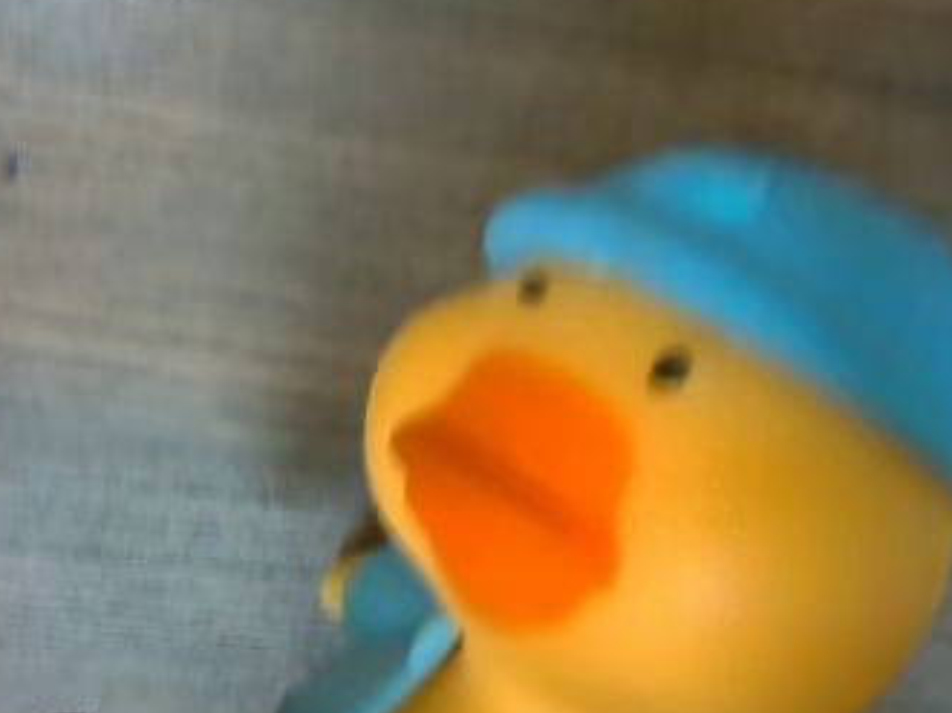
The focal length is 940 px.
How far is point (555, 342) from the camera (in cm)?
7.0
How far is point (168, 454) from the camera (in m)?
0.120
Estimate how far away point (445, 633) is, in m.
0.088
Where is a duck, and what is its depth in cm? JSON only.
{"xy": [693, 417], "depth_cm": 6.6}
